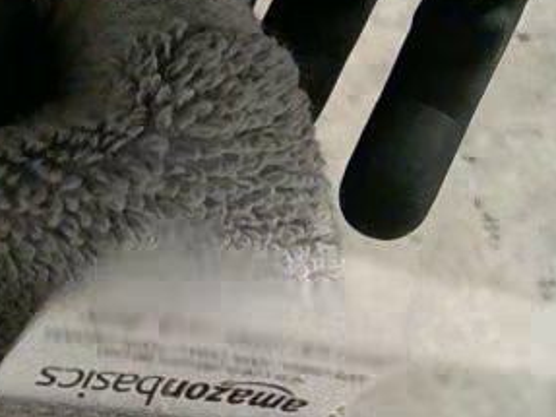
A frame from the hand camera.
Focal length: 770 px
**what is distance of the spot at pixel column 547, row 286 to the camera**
Approximately 70.3 cm.

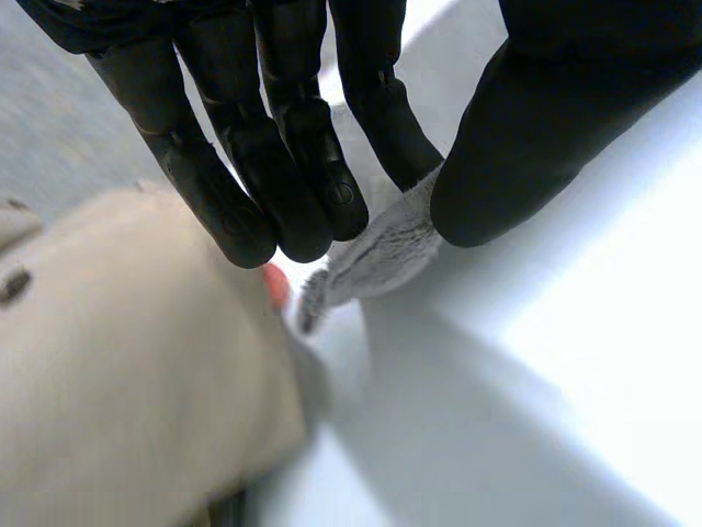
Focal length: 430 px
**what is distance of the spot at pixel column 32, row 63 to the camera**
Approximately 48.6 cm.

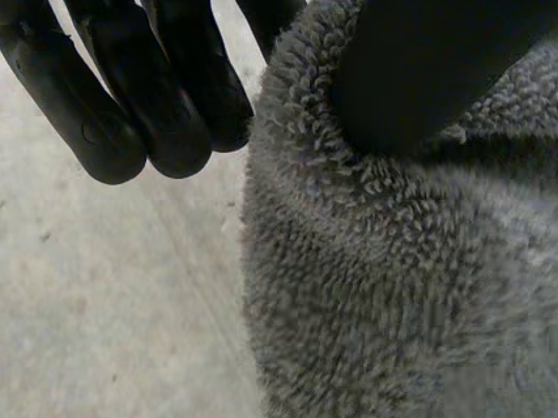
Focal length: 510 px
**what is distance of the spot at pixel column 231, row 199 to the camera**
Approximately 63.8 cm.

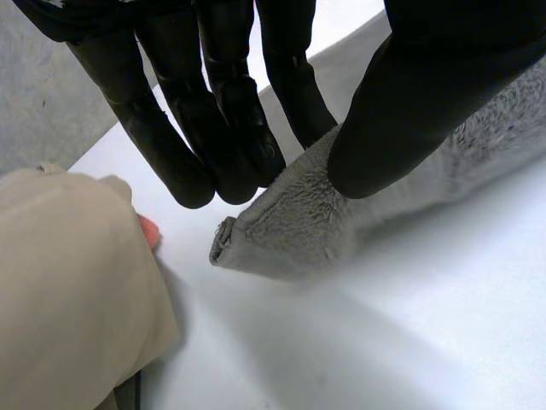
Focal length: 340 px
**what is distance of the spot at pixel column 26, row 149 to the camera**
Approximately 55.9 cm.

